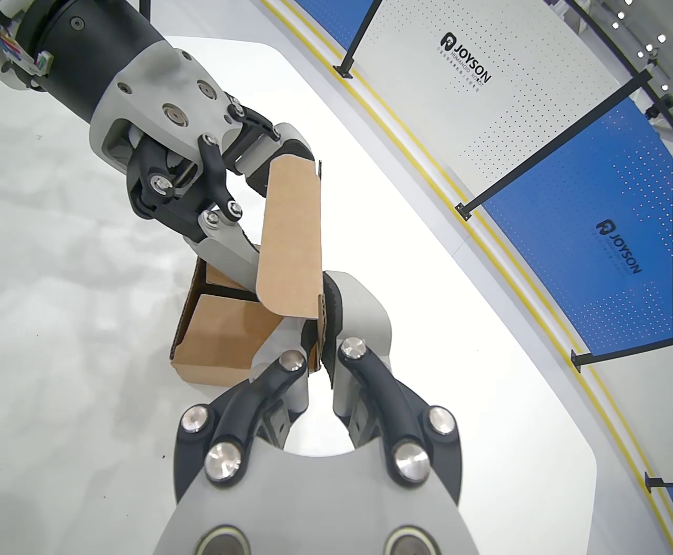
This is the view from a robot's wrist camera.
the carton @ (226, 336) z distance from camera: 0.132 m
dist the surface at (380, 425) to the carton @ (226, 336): 0.094 m
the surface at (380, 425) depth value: 0.066 m
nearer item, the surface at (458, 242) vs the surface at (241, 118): The surface at (241, 118)
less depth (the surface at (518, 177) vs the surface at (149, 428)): The surface at (149, 428)
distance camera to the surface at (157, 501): 0.161 m
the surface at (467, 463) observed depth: 0.289 m
